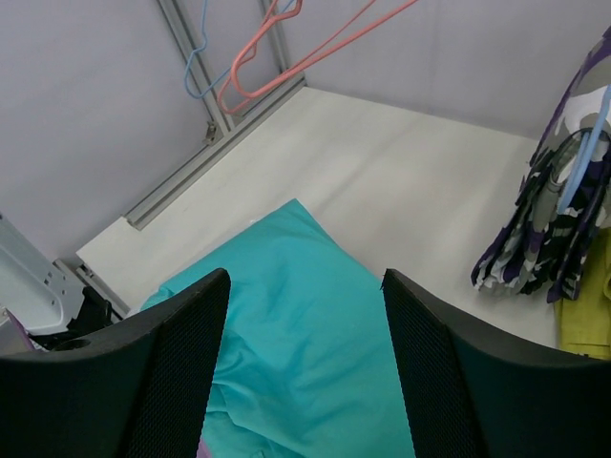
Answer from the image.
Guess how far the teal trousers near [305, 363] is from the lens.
About 385 mm.
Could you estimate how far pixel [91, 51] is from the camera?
About 639 mm.
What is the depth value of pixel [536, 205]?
About 348 mm.
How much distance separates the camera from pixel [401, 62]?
About 797 mm.
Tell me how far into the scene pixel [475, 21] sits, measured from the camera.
About 647 mm.
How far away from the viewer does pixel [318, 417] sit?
About 339 mm.
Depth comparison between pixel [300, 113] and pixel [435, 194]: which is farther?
Pixel [300, 113].
